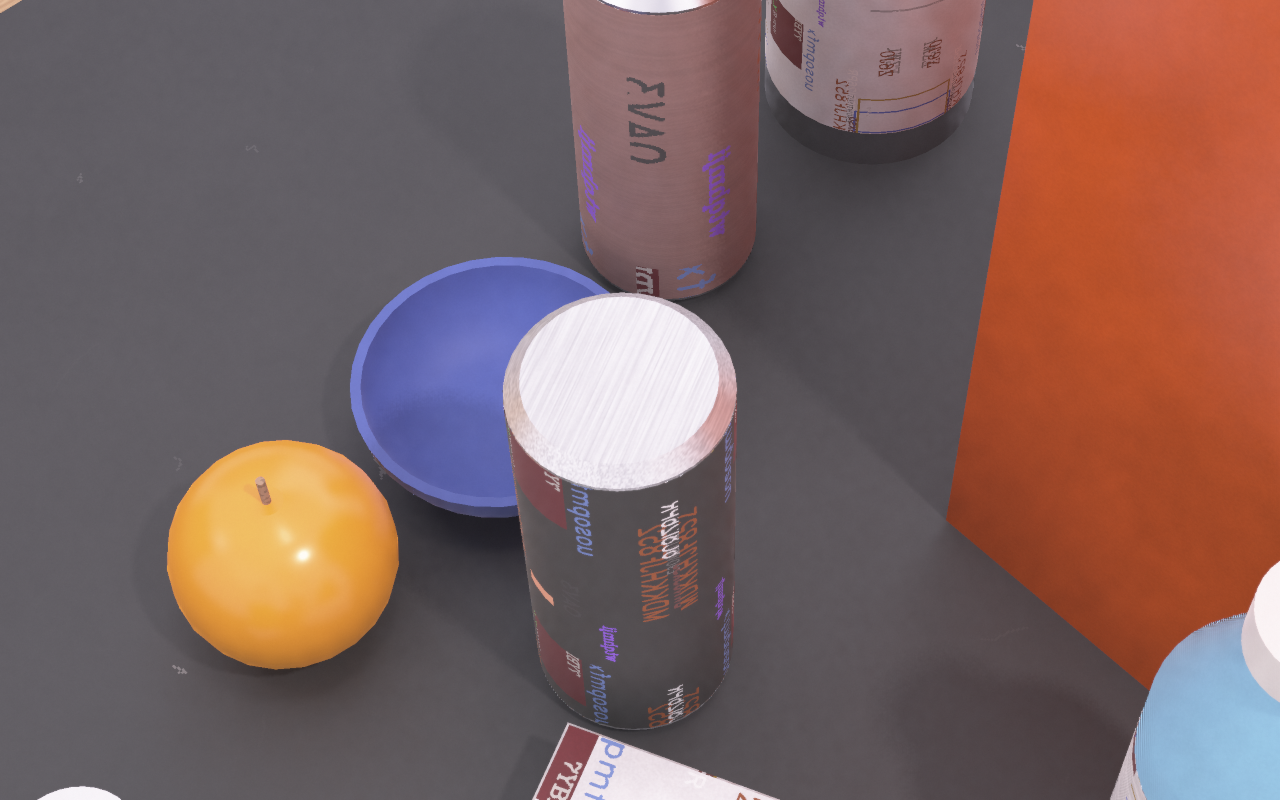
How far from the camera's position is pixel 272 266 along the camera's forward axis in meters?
0.70

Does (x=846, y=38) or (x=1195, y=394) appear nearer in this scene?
(x=1195, y=394)

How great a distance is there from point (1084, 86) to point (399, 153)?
0.992 ft

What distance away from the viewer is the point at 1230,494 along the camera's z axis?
20.87 inches

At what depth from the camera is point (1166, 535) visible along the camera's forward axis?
1.849 ft

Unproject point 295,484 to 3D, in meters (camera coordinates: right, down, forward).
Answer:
(-0.089, 0.022, 0.598)

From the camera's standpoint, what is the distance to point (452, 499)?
24.70 inches

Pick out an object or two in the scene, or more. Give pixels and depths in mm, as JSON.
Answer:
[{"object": "can", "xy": [626, 504], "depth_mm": 514}]

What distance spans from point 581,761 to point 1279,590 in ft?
0.66

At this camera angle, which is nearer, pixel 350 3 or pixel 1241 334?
pixel 1241 334

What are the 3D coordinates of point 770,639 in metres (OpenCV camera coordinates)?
(0.036, 0.066, 0.632)

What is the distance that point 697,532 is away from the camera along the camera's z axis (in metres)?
0.54

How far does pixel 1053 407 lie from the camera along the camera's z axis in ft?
1.86

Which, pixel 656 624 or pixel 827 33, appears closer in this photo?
pixel 656 624

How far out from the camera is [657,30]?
0.59 metres

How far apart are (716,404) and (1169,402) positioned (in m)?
0.10

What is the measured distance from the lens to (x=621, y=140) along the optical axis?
0.63 m

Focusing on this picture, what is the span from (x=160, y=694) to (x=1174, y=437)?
0.28m
